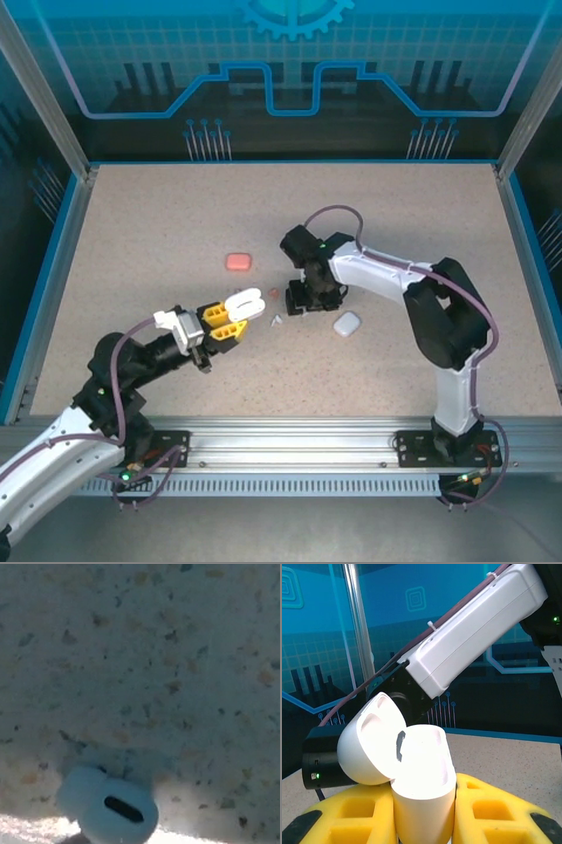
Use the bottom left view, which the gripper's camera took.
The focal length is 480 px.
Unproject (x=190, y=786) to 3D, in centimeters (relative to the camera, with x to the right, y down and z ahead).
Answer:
(1.1, 1.8, 10.7)

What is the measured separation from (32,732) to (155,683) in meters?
0.029

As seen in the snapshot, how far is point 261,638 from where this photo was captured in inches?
3.89

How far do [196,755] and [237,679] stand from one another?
0.018 m

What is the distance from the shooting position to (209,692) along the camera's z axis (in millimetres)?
102

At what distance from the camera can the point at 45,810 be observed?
4.33 inches

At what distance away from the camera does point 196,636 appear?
9.9 centimetres

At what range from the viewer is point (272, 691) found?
3.99 inches

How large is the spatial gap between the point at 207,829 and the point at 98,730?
1.33 inches

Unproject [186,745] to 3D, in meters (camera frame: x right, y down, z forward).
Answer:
(0.010, 0.009, 0.105)

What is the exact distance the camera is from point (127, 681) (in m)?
0.102

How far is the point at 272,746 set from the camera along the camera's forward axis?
104 millimetres

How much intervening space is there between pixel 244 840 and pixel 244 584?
56mm

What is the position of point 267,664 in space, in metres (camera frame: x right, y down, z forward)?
(0.025, -0.007, 0.100)

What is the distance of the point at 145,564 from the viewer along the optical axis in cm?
9.6

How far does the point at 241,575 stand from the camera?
96 mm

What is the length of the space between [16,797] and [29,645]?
36mm

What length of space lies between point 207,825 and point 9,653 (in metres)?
0.058
